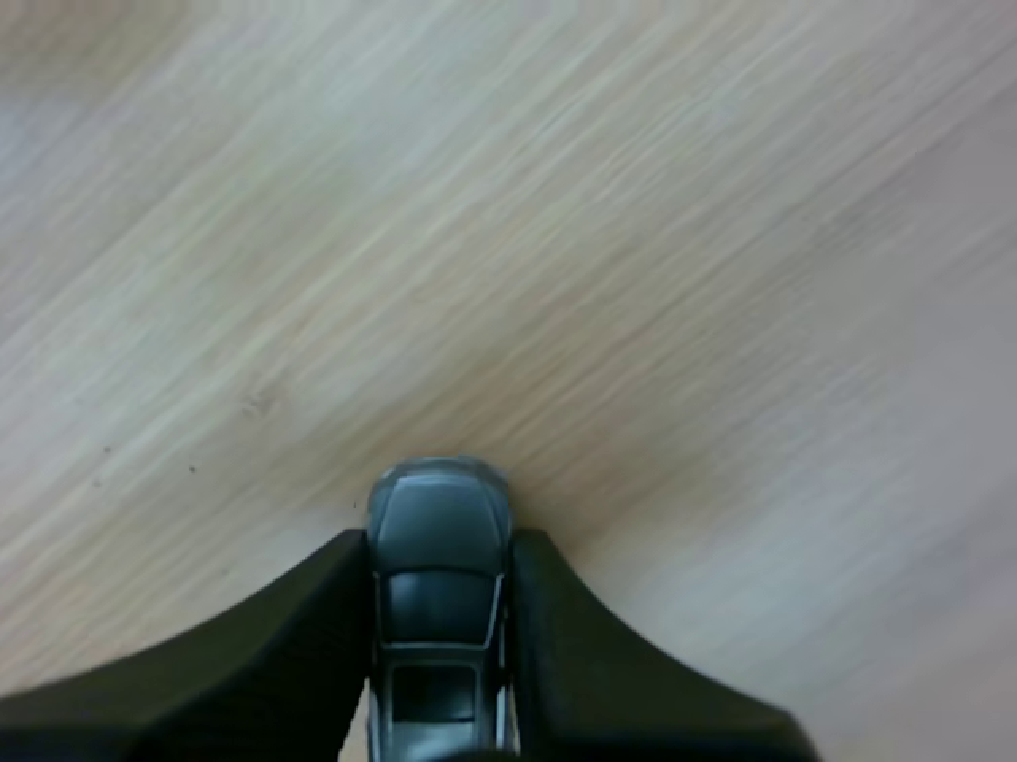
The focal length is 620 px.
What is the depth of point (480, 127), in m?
0.116
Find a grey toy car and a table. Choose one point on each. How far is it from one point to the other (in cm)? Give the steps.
Grey toy car: pixel (440, 589), depth ~ 10.5 cm
Table: pixel (636, 238), depth ~ 11.7 cm
Offset in the image plane ~ 7.2 cm
Depth offset = 11.7 - 10.5 = 1.2 cm
Distance = sqrt(offset in the image plane**2 + depth offset**2) = sqrt(7.2**2 + 1.2**2) = 7.3 cm
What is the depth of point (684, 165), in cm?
11.5
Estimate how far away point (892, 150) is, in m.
0.113
